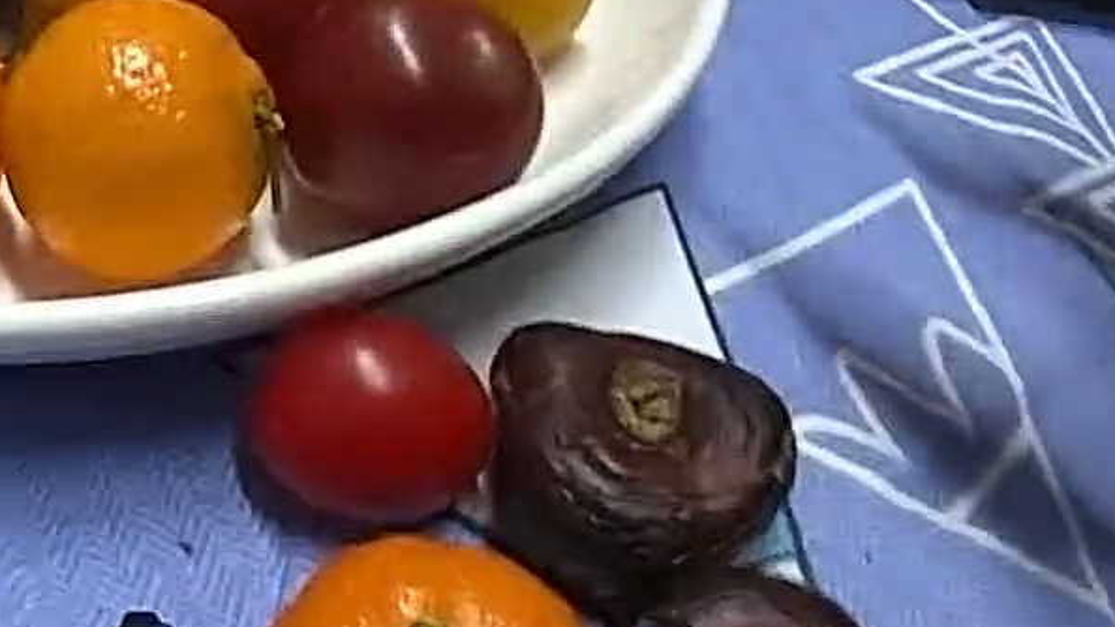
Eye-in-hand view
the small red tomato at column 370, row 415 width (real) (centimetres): 3
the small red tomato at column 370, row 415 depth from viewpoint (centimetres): 14
